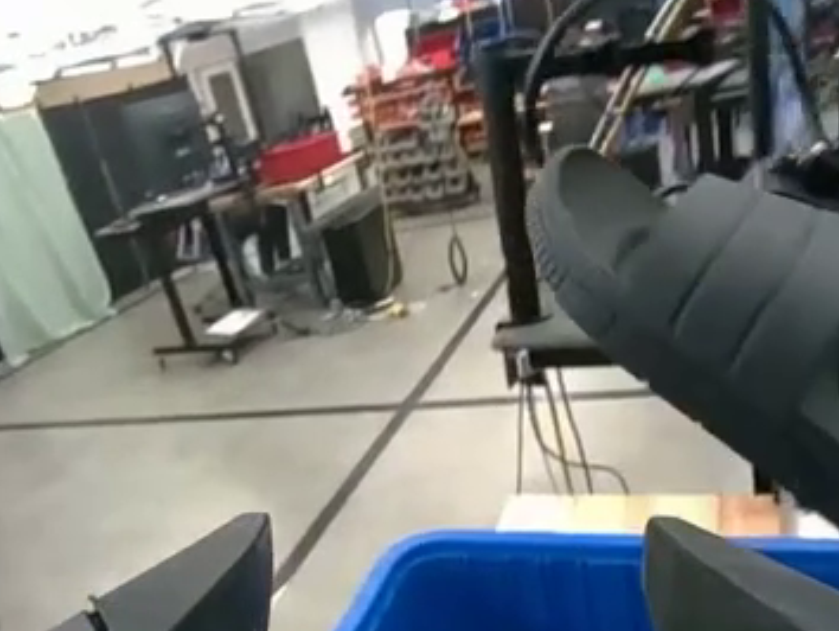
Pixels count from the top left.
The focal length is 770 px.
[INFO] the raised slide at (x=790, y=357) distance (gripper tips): 0.185 meters
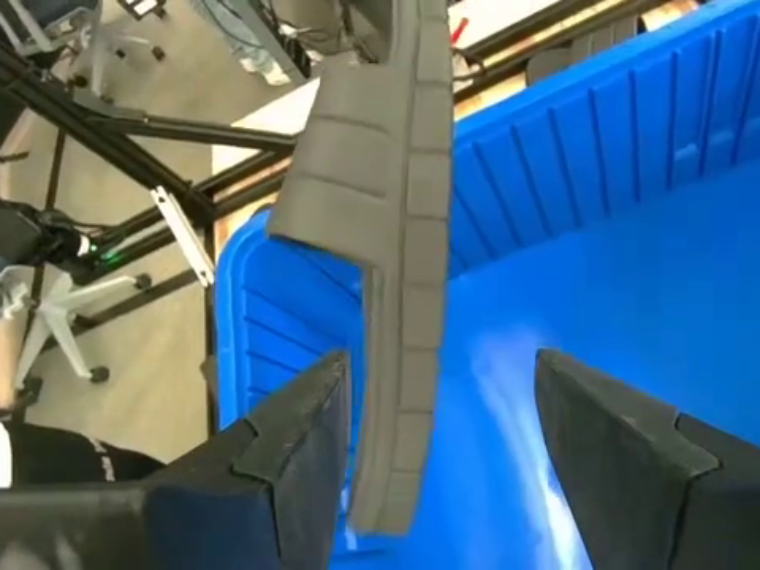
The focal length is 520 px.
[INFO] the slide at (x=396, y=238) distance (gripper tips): 0.092 meters
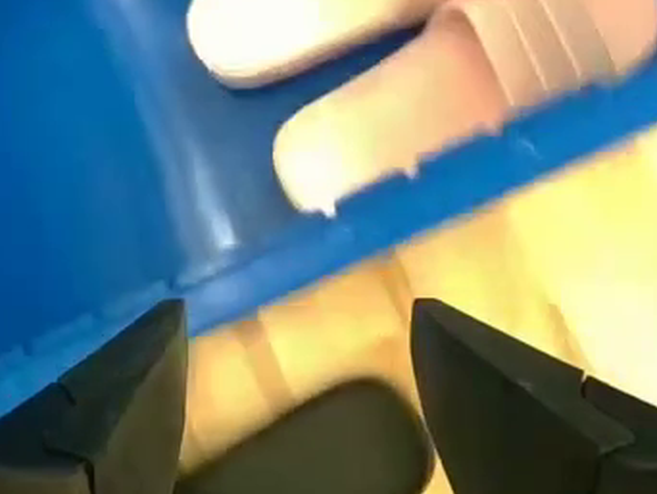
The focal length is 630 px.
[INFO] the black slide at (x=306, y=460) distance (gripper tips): 0.305 meters
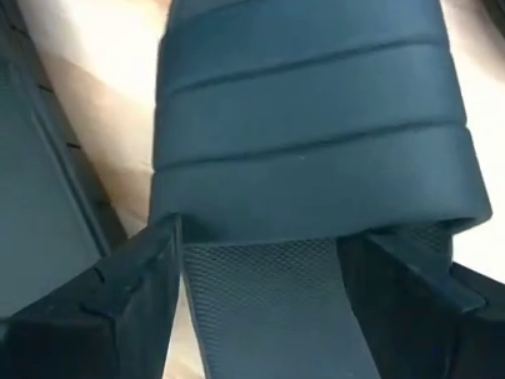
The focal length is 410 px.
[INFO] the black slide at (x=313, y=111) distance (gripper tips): 0.033 meters
